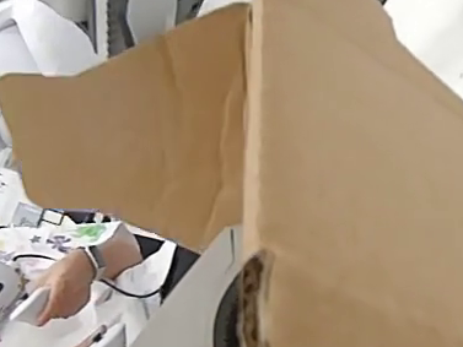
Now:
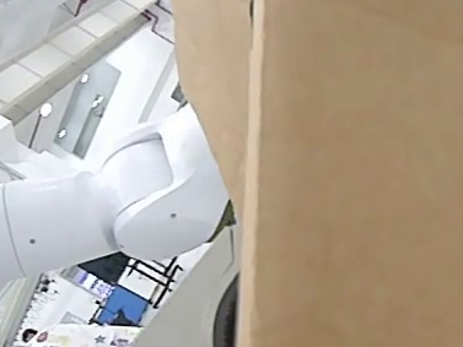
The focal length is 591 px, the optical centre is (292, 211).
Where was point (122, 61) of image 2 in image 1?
out of view
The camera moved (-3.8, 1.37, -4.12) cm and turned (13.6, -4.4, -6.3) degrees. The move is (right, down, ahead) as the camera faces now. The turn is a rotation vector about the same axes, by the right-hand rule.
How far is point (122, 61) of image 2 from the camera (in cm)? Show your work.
Same point in image 1: out of view, so can't triangulate
Depth ≈ 587.9 cm
